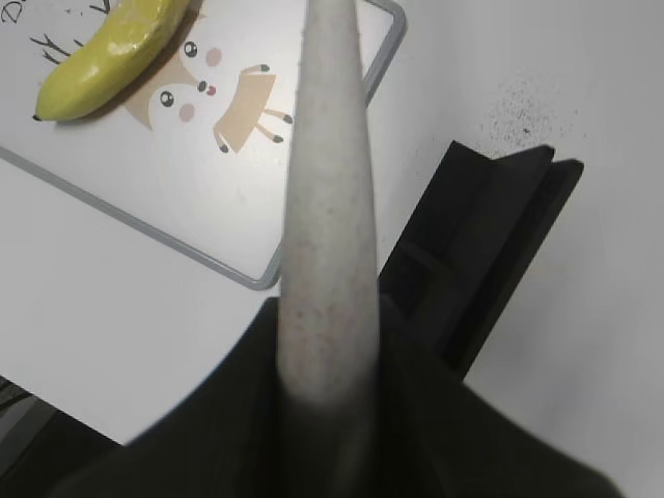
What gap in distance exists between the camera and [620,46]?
327 mm

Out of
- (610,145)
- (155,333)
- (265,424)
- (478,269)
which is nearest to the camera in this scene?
(265,424)

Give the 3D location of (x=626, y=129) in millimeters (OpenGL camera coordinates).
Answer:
(188, 65, -331)

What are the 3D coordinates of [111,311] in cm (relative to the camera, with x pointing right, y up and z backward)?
(-16.5, -6.1, -37.9)

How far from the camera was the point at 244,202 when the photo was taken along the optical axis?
35.7cm

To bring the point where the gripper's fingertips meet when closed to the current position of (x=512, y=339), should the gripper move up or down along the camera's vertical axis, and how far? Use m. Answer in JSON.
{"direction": "down", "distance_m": 0.050}

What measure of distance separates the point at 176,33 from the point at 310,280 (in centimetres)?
31.9

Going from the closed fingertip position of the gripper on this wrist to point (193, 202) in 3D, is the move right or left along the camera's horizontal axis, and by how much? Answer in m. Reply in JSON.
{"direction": "left", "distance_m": 0.098}

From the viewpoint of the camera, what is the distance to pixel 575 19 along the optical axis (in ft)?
1.078

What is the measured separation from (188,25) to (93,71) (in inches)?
2.74

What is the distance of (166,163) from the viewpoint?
361 millimetres

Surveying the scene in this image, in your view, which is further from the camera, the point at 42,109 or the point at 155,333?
the point at 155,333

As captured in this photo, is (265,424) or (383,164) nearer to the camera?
(265,424)

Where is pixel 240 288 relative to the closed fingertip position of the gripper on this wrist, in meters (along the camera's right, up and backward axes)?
(-0.067, -0.017, -0.246)

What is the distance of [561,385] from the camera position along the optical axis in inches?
13.71

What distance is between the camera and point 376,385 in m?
0.093

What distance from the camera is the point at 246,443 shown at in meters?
0.065

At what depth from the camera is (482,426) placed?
0.069 meters

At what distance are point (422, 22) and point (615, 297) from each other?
0.730 ft

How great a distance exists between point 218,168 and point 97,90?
0.091 m

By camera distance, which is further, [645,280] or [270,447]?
[645,280]

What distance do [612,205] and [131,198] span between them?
329 millimetres

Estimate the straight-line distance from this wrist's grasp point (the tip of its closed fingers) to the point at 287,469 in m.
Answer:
0.037

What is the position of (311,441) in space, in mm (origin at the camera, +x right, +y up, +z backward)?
(-4, -36, -86)

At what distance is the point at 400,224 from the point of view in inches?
13.89

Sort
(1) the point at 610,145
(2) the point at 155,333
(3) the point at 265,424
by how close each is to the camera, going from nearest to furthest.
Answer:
(3) the point at 265,424 → (1) the point at 610,145 → (2) the point at 155,333

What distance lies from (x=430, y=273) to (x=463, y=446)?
256 mm
